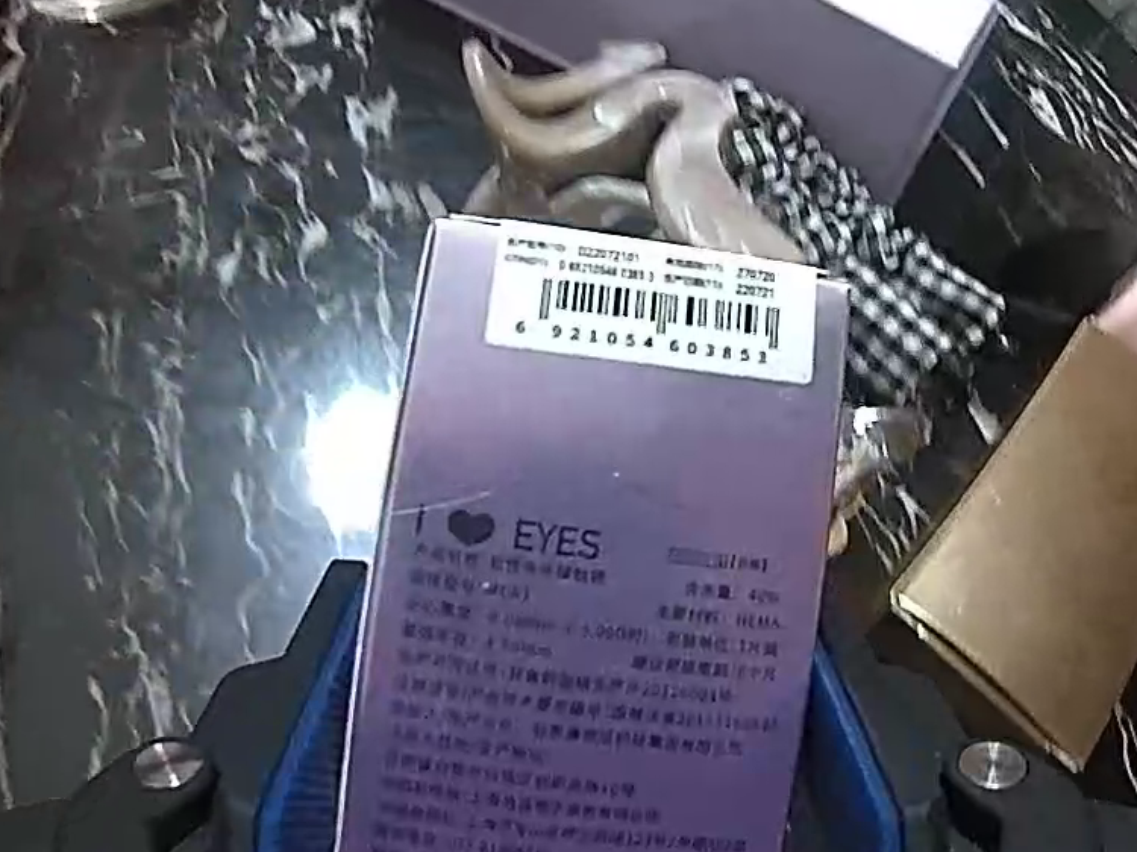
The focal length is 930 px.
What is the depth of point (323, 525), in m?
0.163
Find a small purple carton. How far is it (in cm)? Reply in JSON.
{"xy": [611, 470], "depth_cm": 10.0}
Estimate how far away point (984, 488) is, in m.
0.150
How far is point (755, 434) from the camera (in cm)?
10.2
